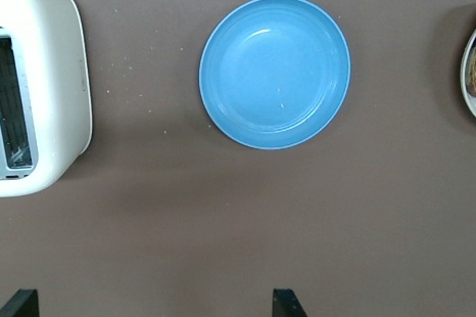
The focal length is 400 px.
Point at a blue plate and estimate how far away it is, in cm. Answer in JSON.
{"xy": [275, 71], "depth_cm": 53.3}
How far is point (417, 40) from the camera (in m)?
0.530
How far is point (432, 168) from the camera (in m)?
0.582
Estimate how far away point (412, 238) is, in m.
0.614
